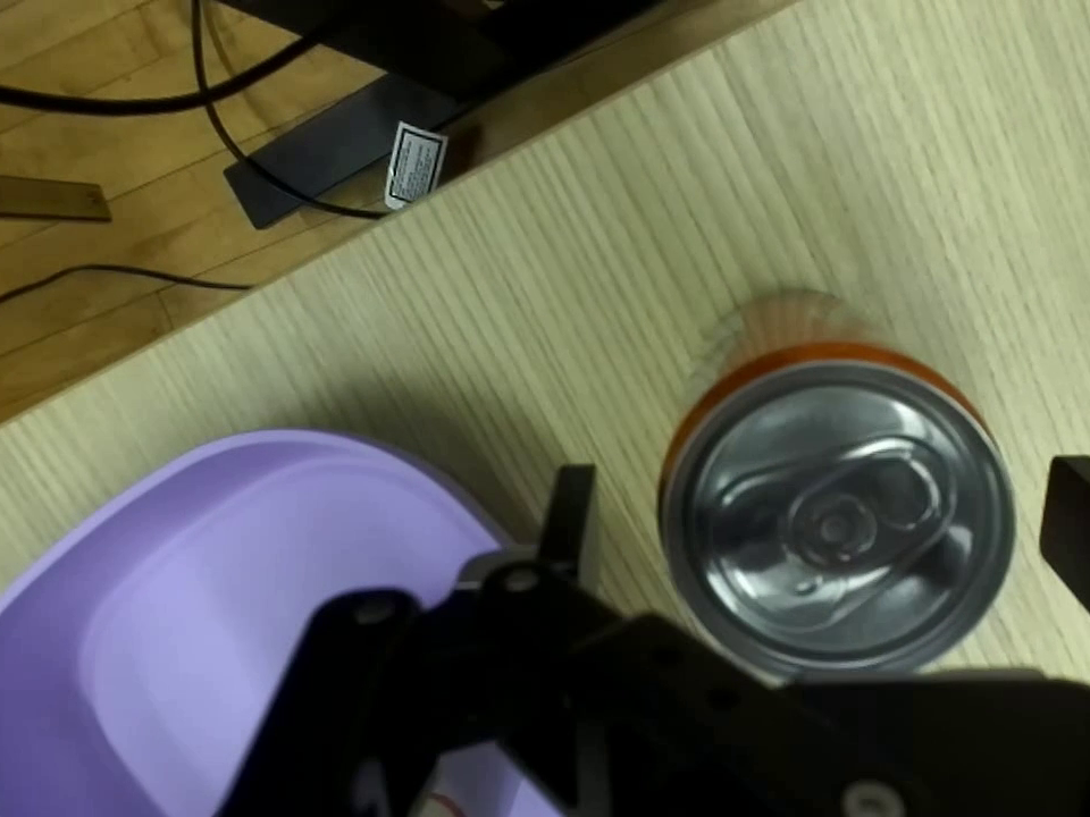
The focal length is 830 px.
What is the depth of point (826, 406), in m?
0.127
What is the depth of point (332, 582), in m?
0.251
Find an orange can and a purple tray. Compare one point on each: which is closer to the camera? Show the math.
Orange can: at (837, 525), depth ≈ 13.0 cm
Purple tray: at (126, 654), depth ≈ 26.2 cm
Comparison: 13.0 < 26.2
Closer to the camera: orange can
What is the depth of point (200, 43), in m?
0.926
